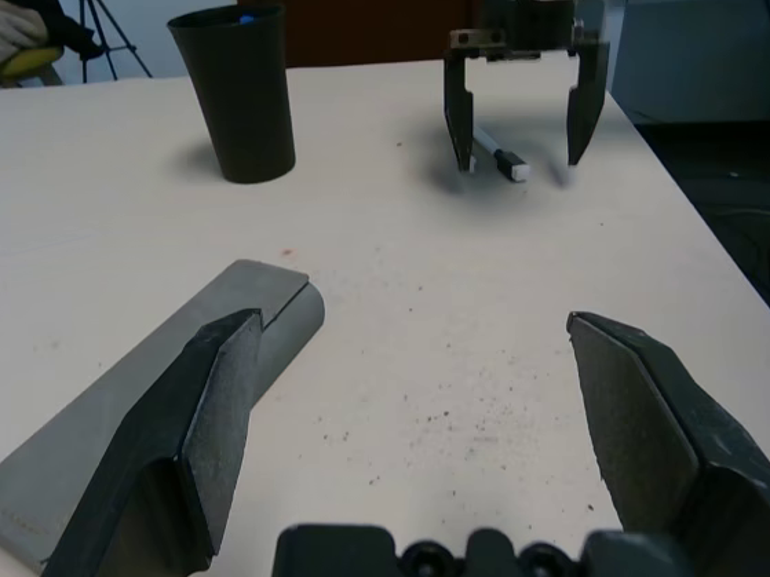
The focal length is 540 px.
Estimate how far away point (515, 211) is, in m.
0.341
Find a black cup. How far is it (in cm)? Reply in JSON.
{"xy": [230, 46], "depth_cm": 34.3}
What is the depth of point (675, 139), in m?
2.012
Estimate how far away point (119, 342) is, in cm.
27.5
